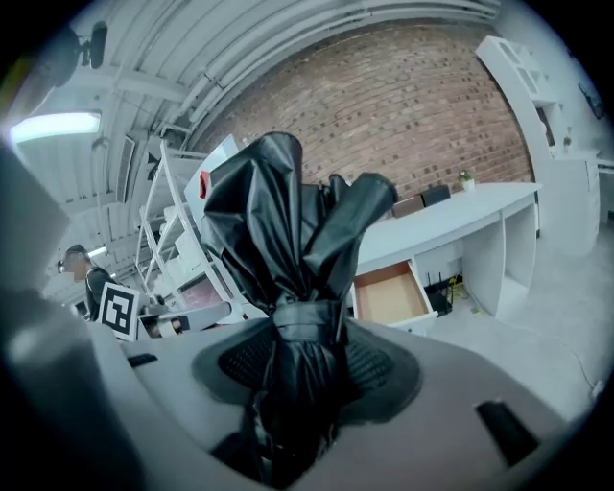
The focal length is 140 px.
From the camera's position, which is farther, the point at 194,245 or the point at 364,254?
the point at 194,245

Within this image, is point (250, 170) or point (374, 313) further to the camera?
point (374, 313)

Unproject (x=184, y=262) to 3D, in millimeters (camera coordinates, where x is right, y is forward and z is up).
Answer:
(-974, 922, -121)

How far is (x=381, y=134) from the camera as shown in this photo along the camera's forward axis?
82.9cm

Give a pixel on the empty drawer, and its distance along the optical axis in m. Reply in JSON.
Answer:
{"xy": [389, 292], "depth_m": 0.637}

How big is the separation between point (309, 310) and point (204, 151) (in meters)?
2.075

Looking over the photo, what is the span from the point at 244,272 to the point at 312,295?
0.153 feet

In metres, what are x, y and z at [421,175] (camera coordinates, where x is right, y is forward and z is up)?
(0.821, 0.833, 0.526)

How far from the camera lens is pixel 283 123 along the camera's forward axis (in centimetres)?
99.0

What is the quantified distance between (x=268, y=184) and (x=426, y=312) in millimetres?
668

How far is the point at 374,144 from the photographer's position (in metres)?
0.868

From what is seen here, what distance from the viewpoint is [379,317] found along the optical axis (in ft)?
1.881

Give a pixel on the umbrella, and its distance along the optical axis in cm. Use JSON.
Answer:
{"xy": [288, 241], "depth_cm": 8.3}

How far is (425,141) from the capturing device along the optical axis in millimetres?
741

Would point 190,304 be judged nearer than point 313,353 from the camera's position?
No

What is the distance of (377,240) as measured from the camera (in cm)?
71.2

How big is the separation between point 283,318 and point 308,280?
29 mm

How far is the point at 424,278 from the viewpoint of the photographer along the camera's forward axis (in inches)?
37.83

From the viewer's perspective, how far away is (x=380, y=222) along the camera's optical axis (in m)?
0.988
